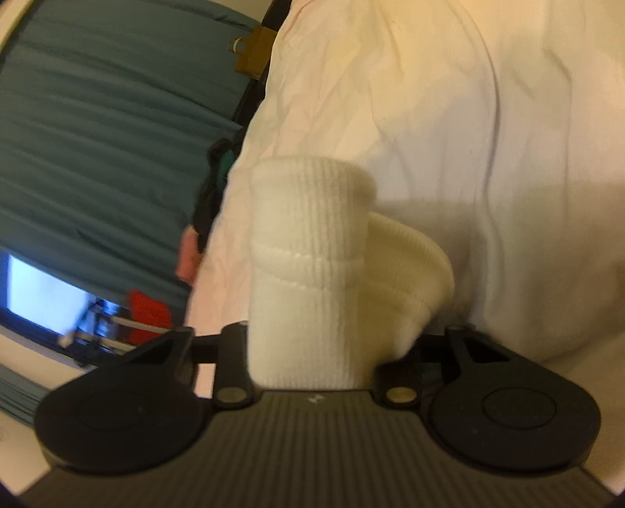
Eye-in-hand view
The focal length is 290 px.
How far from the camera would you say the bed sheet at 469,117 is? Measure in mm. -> About 132 millimetres.
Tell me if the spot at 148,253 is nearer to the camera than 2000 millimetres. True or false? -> true
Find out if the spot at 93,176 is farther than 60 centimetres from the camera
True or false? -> true
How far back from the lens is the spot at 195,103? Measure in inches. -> 50.1 inches, roughly.
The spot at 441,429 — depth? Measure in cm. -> The depth is 4.5 centimetres.
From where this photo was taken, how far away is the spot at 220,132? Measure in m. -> I'd say 1.371 metres.
